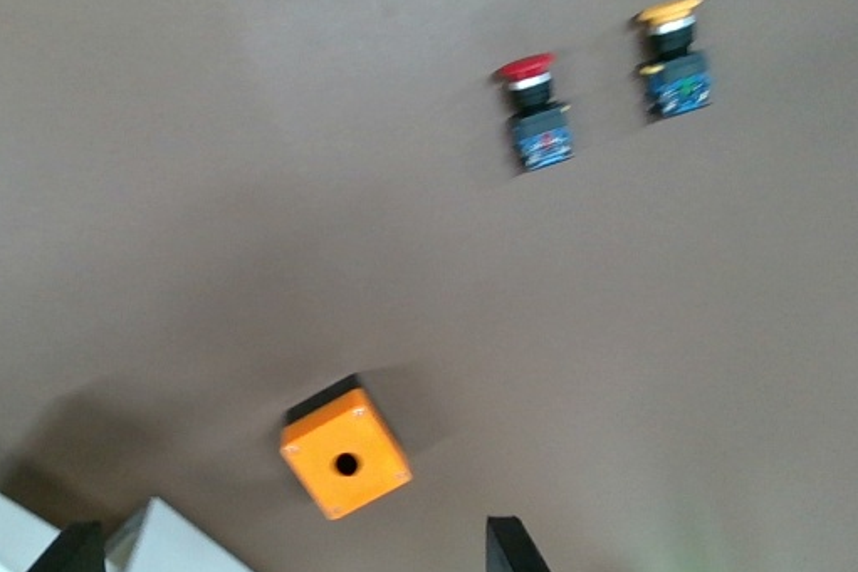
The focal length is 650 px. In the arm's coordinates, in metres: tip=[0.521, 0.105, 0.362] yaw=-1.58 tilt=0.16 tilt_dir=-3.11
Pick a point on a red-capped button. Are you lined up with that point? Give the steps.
Red-capped button: at (538, 64)
Spot straight below the gripper: (315, 242)
Gap right in the image ≈ 0.159 m
Gap up in the image ≈ 0.130 m
Image right, in the arm's axes = (cos(yaw), sin(yaw)) = (cos(-1.58), sin(-1.58)) = (-0.009, -1.000)
Image up, in the arm's axes = (-sin(yaw), cos(yaw)) = (1.000, -0.009)
Move = gap right · image right + gap up · image up = 0.159 · (-0.009, -1.000) + 0.130 · (1.000, -0.009) = (0.129, -0.160) m
New position = tip + move = (0.521, 0.105) + (0.129, -0.160) = (0.650, -0.055) m
Distance to move = √(0.129² + (-0.160)²) = 0.206 m
Lined up (within 0.02 m)? 0.206 ≥ 0.02, so no
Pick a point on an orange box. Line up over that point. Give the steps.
Orange box: at (340, 447)
Spot straight below the gripper: (315, 242)
Gap right in the image ≈ 0.016 m
Gap up in the image ≈ -0.149 m
Image right, in the arm's axes = (cos(yaw), sin(yaw)) = (cos(-1.58), sin(-1.58)) = (-0.009, -1.000)
Image up, in the arm's axes = (-sin(yaw), cos(yaw)) = (1.000, -0.009)
Move = gap right · image right + gap up · image up = 0.016 · (-0.009, -1.000) + (-0.149) · (1.000, -0.009) = (-0.149, -0.015) m
New position = tip + move = (0.521, 0.105) + (-0.149, -0.015) = (0.372, 0.090) m
Distance to move = √((-0.149)² + (-0.015)²) = 0.150 m
Lined up already (within 0.02 m)? 0.150 ≥ 0.02, so no
